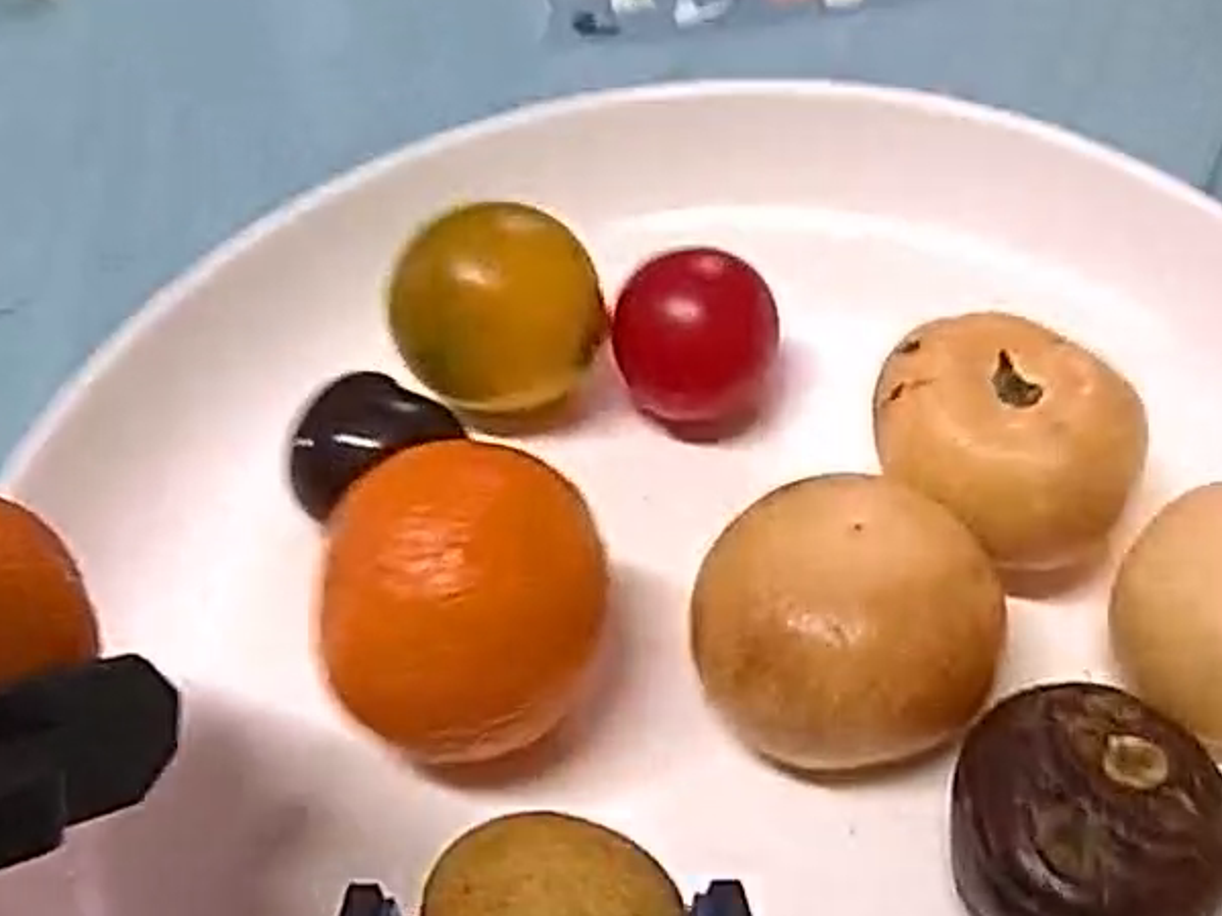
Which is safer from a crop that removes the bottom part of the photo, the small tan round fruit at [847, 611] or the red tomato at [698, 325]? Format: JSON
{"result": "the red tomato"}
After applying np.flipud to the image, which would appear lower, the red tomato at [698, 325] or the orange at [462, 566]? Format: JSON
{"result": "the red tomato"}
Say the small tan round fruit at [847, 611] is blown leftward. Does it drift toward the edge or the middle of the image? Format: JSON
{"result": "the middle"}
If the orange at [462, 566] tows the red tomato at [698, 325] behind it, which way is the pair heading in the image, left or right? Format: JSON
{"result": "left"}
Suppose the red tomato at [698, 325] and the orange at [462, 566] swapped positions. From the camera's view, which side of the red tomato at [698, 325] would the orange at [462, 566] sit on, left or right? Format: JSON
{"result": "right"}
